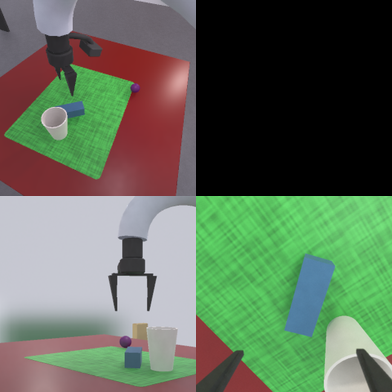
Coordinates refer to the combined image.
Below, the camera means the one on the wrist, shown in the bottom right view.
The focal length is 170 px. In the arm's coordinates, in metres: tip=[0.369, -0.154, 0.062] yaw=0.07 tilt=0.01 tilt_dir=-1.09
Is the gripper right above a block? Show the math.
Block: at (309, 295)
Spot straight below the gripper: (304, 299)
Error right in the picture ~ 0.006 m
Error up in the picture ~ 0.006 m
Picture right, in the arm's axes = (cos(yaw), sin(yaw)) = (cos(0.07), sin(0.07)) = (0.998, 0.070)
Picture up, in the arm's axes = (-sin(yaw), cos(yaw)) = (-0.070, 0.998)
Move = error right * picture right + error up * picture up = 0.006 * (0.998, 0.070) + 0.006 * (-0.070, 0.998) = (0.006, 0.006) m
Goal = tip + move = (0.369, -0.154) + (0.006, 0.006) = (0.375, -0.148) m
Length of the move = sqrt(0.006**2 + 0.006**2) = 0.008 m
Lined up (within 0.02 m)? 0.008 < 0.02, so yes
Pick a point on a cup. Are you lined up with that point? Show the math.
Cup: at (344, 348)
Spot straight below the gripper: (304, 299)
Error right in the picture ~ 0.042 m
Error up in the picture ~ -0.037 m
Picture right, in the arm's axes = (cos(yaw), sin(yaw)) = (cos(0.07), sin(0.07)) = (0.998, 0.070)
Picture up, in the arm's axes = (-sin(yaw), cos(yaw)) = (-0.070, 0.998)
Move = error right * picture right + error up * picture up = 0.042 * (0.998, 0.070) + (-0.037) * (-0.070, 0.998) = (0.045, -0.034) m
Goal = tip + move = (0.369, -0.154) + (0.045, -0.034) = (0.414, -0.188) m
Length of the move = sqrt(0.045**2 + (-0.034)**2) = 0.056 m
Lined up (within 0.02 m)? 0.056 >= 0.02, so no
